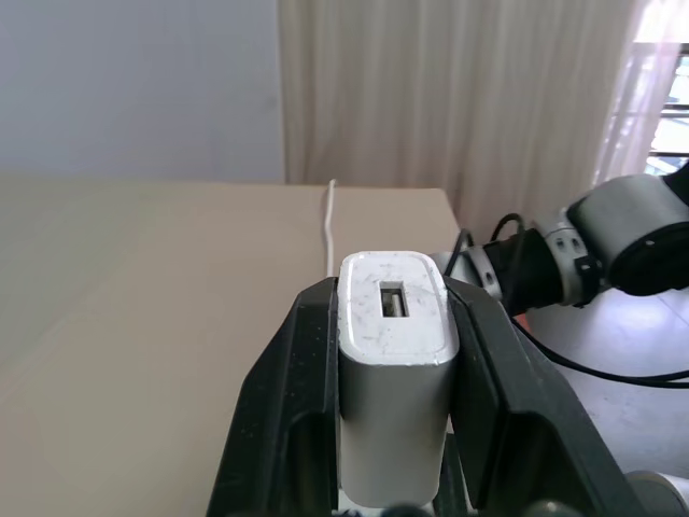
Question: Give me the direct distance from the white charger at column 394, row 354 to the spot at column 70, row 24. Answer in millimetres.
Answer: about 1073 mm

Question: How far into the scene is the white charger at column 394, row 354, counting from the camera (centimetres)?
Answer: about 7.3 cm

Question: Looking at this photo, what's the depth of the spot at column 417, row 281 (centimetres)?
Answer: about 9.0 cm

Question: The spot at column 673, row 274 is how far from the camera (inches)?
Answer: about 10.7 in

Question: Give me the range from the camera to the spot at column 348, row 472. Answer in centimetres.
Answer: about 9.1 cm

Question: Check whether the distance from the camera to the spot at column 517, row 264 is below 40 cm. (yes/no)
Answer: yes

